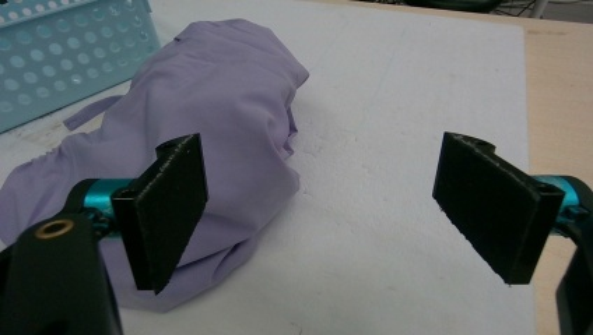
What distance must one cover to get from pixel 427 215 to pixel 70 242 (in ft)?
0.604

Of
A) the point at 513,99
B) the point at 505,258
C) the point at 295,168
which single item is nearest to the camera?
the point at 505,258

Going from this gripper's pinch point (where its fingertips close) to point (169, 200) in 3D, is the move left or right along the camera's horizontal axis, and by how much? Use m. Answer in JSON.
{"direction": "left", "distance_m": 0.043}

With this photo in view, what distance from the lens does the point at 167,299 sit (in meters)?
0.162

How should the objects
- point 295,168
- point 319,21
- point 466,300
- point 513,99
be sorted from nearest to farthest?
1. point 466,300
2. point 295,168
3. point 513,99
4. point 319,21

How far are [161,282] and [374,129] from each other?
0.206 metres

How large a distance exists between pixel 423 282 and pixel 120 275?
164mm

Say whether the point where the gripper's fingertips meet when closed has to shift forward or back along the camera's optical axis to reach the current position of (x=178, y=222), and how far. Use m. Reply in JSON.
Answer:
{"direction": "back", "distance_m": 0.025}

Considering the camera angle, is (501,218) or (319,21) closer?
(501,218)

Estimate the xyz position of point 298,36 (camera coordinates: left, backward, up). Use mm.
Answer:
(-3, -367, 158)

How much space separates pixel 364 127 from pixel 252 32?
0.113 m

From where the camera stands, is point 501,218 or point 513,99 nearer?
point 501,218

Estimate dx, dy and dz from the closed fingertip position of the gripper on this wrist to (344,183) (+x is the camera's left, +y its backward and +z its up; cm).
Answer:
(-2.5, -10.0, -0.5)

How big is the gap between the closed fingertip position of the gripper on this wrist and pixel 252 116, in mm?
68

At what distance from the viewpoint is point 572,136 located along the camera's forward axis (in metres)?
0.234

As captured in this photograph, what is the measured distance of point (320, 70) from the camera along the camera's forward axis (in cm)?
31.4

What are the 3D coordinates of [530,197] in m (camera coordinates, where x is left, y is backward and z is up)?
(-0.054, -0.069, -0.007)

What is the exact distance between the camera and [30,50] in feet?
0.854

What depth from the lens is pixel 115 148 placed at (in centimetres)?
18.5

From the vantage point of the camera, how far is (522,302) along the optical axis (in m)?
0.154

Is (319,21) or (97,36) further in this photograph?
(319,21)

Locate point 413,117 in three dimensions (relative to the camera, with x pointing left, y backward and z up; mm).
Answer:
(-98, -254, 41)

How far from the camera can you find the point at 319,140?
9.59 inches

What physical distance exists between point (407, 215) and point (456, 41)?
24.9 centimetres

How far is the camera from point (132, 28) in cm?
30.1

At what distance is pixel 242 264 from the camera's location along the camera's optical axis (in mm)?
178

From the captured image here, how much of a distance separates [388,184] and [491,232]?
12.8 centimetres
